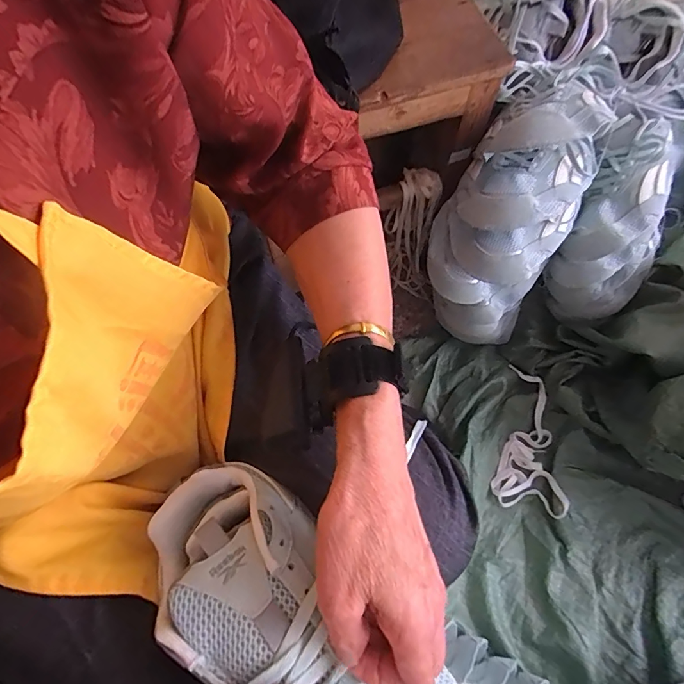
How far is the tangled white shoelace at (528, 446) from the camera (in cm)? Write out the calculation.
Opposite edges: (527, 373), (506, 508)
Real span ≈ 24.0 cm
Span in the image = √((527 - 506)² + (508 - 373)²) = 137 px
Focal length ≈ 430 px
Depth = focal length × real span / span in the image = 430 × 24.0 / 137 = 75.3 cm
